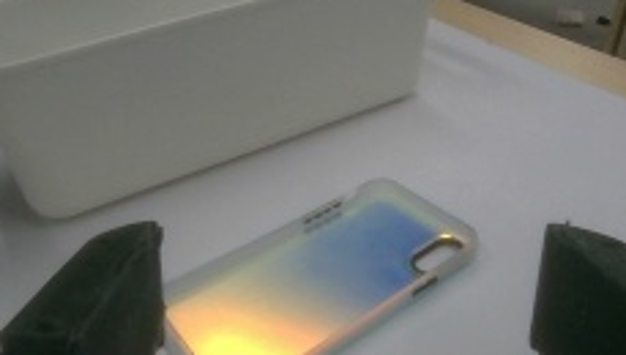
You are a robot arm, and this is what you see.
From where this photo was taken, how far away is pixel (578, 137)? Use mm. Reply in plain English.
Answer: Roughly 364 millimeters.
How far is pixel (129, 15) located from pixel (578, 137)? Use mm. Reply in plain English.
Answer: About 281 millimeters apart.
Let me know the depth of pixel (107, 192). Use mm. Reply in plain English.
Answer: Close to 308 millimeters.
